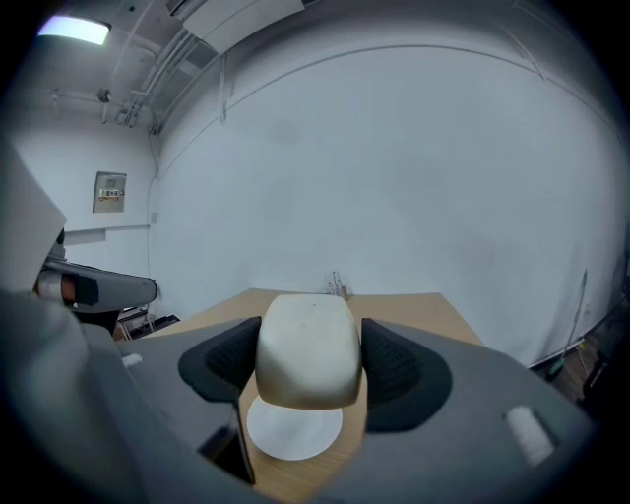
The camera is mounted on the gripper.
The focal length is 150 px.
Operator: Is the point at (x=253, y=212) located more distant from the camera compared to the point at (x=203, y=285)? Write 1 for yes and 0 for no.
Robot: 0
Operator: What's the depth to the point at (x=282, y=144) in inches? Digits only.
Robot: 26.3
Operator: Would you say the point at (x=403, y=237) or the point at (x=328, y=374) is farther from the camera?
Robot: point at (x=403, y=237)
